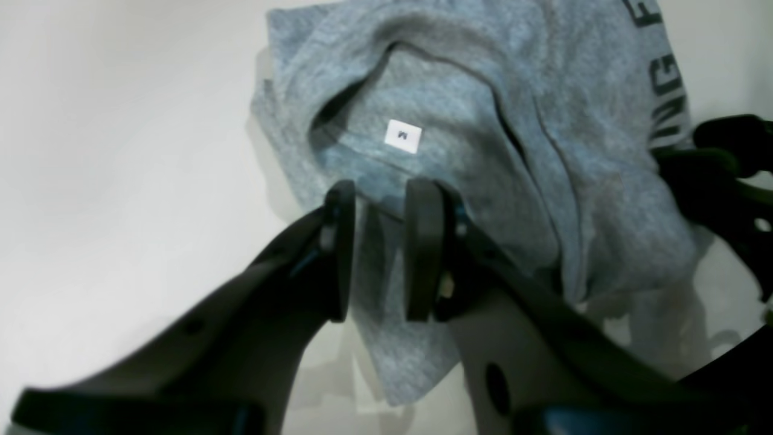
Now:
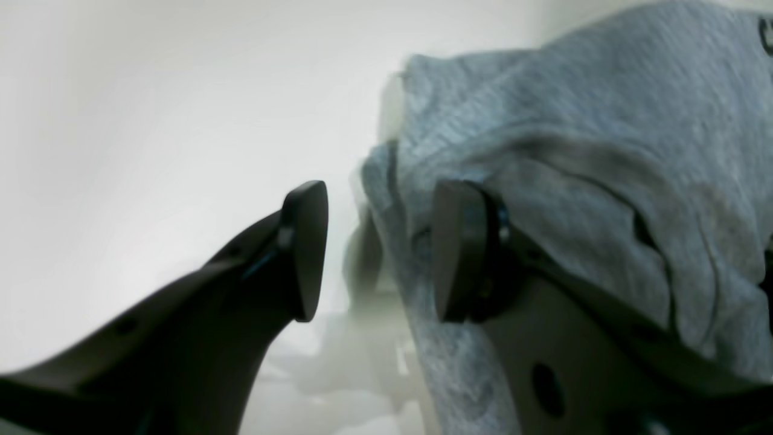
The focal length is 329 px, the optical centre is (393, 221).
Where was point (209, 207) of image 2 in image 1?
[107, 155]
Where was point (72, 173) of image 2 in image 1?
out of view
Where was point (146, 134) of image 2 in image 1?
[37, 86]
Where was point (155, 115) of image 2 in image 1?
[46, 68]
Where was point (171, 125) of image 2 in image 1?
[64, 78]
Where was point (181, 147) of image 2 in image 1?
[74, 97]
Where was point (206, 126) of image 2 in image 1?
[100, 77]
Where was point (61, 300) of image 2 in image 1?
out of view
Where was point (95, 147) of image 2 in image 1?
out of view
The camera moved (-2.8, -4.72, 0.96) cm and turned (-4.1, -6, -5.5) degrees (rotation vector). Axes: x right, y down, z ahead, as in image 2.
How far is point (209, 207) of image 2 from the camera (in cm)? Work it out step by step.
In image 1: (107, 155)
Lens distortion: small
Corrected for the turn = (107, 155) rotated by (4.1, 6, 5.5) degrees = (166, 112)
Shift in y = 112 - 207 = -95 px
Pixels from centre = 112 - 221 = -109 px
Depth = (focal length * move down - pixels from centre * move ahead) / shift = (329 * (-4.72) - (-109) * 0.96) / (-95) = (-1552.88 - (-104.64)) / (-95) = -1448.24 / (-95) = 15.2 cm
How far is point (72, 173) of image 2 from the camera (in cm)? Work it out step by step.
In image 1: out of view, so can't triangulate
Depth: about 14.1 cm
